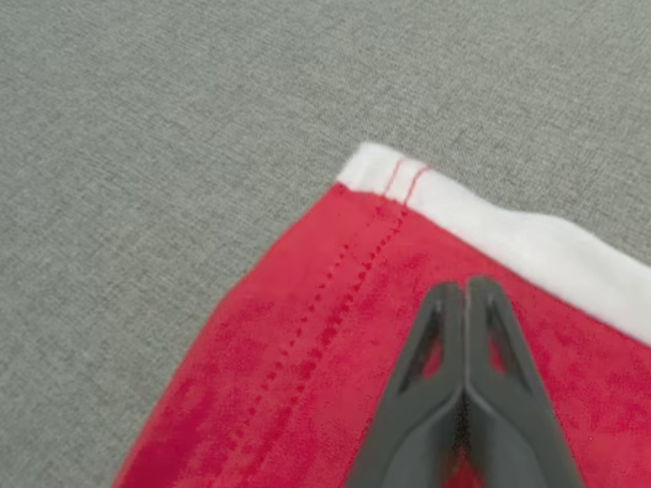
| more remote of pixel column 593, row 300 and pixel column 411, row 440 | pixel column 593, row 300 |
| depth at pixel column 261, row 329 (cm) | 14.5 |
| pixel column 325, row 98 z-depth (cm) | 19.2 |
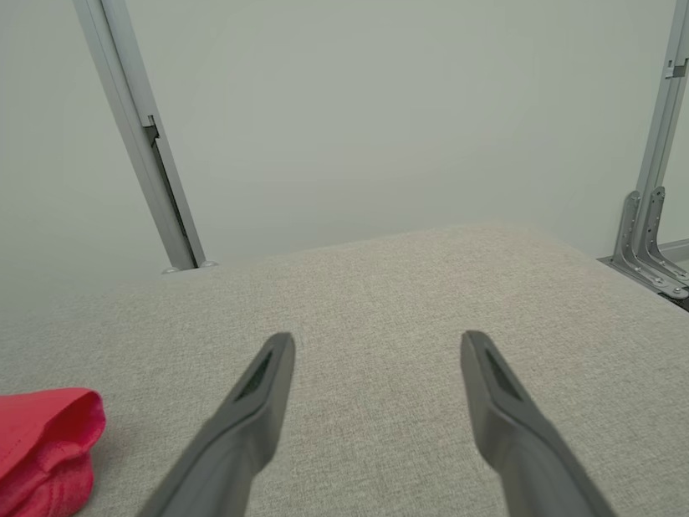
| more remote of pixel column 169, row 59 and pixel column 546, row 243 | pixel column 169, row 59 |
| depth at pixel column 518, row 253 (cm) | 42.5 |
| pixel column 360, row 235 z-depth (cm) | 84.0 |
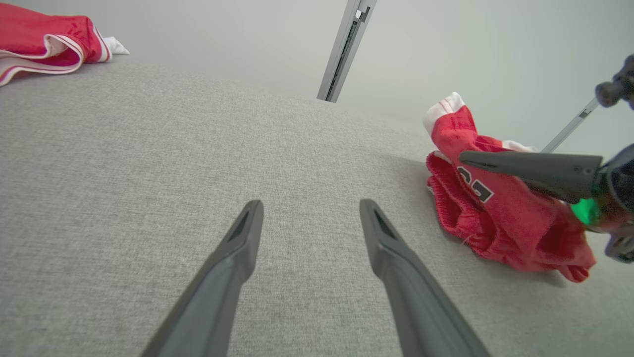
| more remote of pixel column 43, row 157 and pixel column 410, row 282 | pixel column 43, row 157 |
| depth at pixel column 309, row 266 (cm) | 15.8 |
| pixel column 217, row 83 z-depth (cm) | 33.4 |
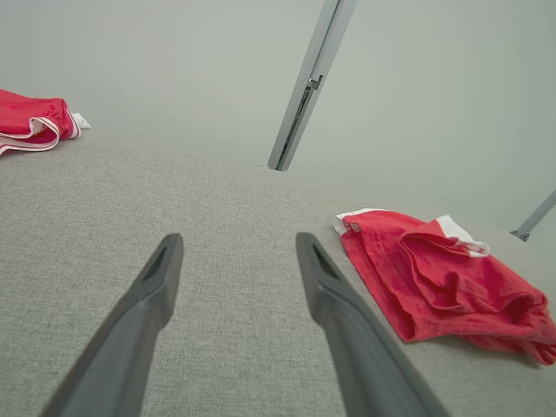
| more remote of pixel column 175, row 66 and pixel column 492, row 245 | pixel column 175, row 66 |
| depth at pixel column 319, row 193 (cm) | 44.1 |
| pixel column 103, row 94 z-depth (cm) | 63.4 |
